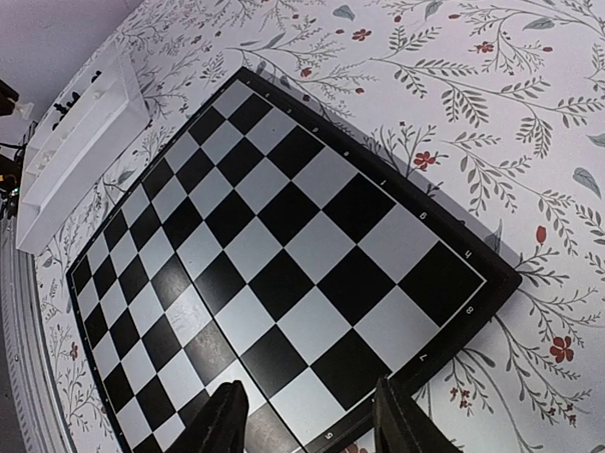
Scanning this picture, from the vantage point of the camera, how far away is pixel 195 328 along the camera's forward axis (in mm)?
208

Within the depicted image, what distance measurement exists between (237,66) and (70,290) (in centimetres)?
28.6

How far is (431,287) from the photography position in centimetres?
16.0

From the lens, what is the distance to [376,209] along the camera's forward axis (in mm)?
186

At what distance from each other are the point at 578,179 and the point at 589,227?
30mm

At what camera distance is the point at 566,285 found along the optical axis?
142mm

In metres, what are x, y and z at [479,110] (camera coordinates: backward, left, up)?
(-0.196, -0.117, 0.076)

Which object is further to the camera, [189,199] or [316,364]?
[189,199]

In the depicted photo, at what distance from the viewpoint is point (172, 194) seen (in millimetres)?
262

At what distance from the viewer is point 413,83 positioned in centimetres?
22.4

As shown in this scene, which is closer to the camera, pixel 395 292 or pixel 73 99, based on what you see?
pixel 395 292

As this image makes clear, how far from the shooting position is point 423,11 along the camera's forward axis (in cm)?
24.6

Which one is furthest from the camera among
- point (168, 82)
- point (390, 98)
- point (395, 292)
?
point (168, 82)

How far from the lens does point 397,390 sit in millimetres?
82

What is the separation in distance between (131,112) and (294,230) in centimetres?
25.4

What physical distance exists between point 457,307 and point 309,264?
84 millimetres

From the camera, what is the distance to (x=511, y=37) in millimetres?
202

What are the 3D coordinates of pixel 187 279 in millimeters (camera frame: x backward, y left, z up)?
(-225, 79, -37)

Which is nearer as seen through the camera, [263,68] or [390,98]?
[390,98]

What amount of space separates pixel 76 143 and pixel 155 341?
34.5 centimetres

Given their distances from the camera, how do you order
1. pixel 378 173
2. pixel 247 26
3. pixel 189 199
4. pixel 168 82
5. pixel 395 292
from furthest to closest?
1. pixel 168 82
2. pixel 247 26
3. pixel 189 199
4. pixel 378 173
5. pixel 395 292

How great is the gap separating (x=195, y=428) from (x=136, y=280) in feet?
0.684

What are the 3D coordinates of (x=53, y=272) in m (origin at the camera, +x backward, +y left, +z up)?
(-0.346, 0.310, -0.058)
